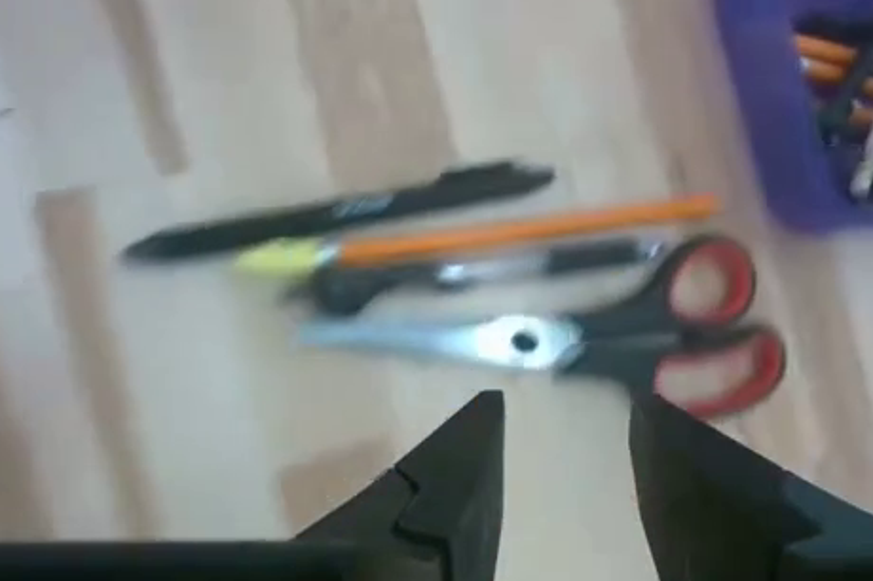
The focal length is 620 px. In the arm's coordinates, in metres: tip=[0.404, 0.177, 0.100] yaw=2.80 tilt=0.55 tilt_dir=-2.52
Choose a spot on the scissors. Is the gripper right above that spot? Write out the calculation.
Scissors: at (632, 337)
Where the gripper would land: (435, 389)
Gap right in the picture ~ 0.075 m
Gap up in the picture ~ 0.019 m
Picture right, in the arm's axes = (cos(yaw), sin(yaw)) = (cos(2.80), sin(2.80)) = (-0.942, 0.335)
Picture up, in the arm's axes = (-sin(yaw), cos(yaw)) = (-0.335, -0.942)
Move = gap right * picture right + gap up * picture up = 0.075 * (-0.942, 0.335) + 0.019 * (-0.335, -0.942) = (-0.077, 0.007) m
Target = tip + move = (0.404, 0.177) + (-0.077, 0.007) = (0.327, 0.184) m
Length of the move = sqrt((-0.077)**2 + 0.007**2) = 0.077 m
Lined up (within 0.02 m)? 0.077 >= 0.02, so no
